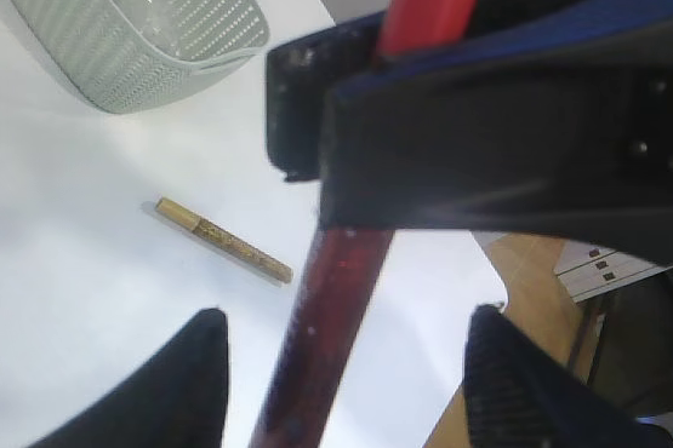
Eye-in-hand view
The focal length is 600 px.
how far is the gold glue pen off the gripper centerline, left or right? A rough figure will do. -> 102 millimetres to the left.
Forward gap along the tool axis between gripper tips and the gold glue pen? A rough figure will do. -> 310 millimetres.
